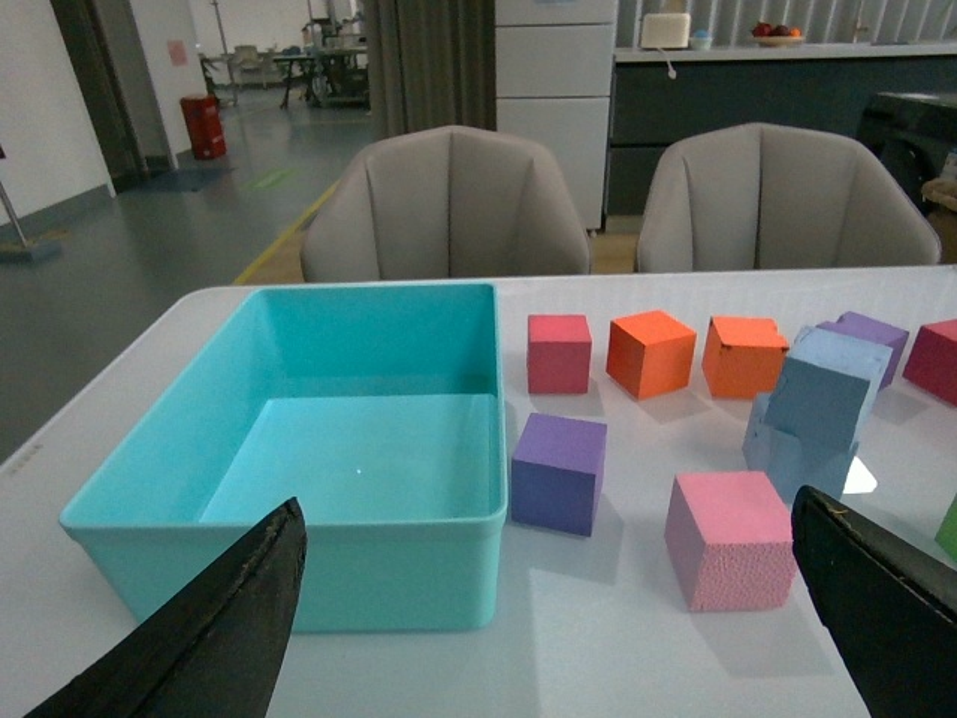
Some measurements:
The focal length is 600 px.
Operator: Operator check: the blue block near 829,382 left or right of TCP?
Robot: right
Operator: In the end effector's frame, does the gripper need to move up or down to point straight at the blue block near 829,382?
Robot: down
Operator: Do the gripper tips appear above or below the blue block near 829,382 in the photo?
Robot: below
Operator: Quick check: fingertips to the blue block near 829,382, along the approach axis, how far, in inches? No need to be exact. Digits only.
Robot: 10
